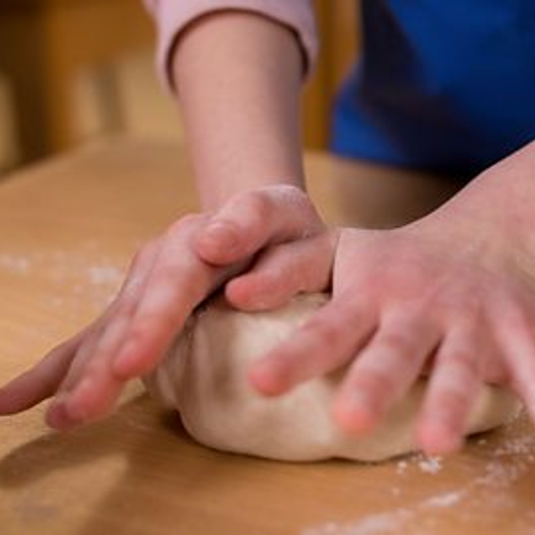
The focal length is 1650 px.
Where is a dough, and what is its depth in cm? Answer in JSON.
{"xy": [288, 415], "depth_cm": 73.0}
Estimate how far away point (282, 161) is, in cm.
90.8
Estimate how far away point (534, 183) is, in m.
0.813
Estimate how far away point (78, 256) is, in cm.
102.3
